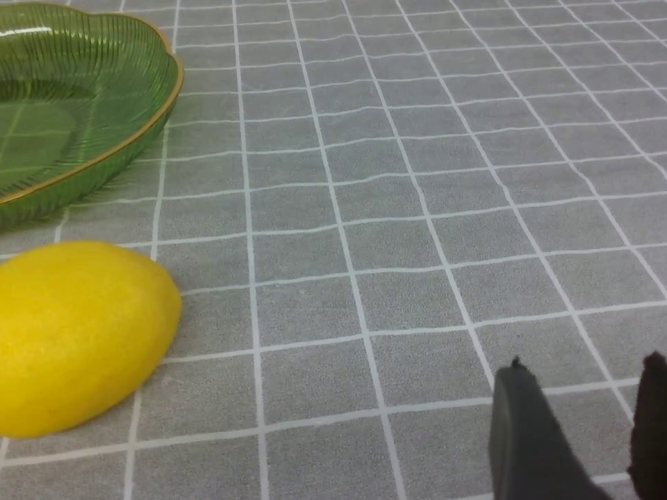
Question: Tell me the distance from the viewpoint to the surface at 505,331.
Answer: 27.7 cm.

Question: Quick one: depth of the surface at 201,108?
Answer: 42.6 cm.

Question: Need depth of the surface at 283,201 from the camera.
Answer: 35.0 cm.

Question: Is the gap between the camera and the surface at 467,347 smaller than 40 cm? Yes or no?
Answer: Yes.

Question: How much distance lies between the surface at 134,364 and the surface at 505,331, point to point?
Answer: 15.6 cm.

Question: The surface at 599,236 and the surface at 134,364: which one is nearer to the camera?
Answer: The surface at 134,364.

